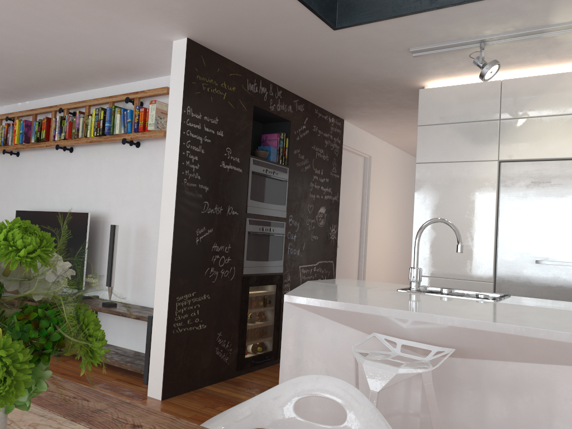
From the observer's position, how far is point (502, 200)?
3.70m

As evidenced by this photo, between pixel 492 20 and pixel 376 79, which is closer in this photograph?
pixel 492 20

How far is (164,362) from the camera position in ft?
11.0

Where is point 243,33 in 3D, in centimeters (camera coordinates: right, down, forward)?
(-28, -122, 334)

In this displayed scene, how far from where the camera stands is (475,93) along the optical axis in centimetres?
385

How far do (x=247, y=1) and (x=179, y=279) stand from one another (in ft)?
6.10

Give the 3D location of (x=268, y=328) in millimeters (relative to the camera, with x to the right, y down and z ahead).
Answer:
(-150, 1004, 4376)

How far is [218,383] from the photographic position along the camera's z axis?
381cm

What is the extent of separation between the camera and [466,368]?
6.60ft

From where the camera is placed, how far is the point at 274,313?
4442 mm

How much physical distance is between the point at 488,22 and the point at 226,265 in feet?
8.07

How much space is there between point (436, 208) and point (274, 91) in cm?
172

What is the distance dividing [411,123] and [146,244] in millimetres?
3133

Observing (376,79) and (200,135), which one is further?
(376,79)

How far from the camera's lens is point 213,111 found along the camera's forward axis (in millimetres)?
3714

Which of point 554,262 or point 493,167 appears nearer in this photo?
point 554,262

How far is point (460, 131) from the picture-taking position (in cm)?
389

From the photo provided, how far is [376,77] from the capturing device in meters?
4.08

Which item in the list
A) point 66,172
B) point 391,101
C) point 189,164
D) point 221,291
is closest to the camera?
point 189,164

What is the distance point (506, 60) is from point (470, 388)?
251cm

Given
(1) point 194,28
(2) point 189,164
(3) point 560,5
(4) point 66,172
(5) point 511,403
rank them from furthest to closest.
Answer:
(4) point 66,172 → (2) point 189,164 → (1) point 194,28 → (3) point 560,5 → (5) point 511,403

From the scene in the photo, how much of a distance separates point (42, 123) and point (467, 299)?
4.50 m

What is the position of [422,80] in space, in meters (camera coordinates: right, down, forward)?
(1.12, -1.10, 4.06)
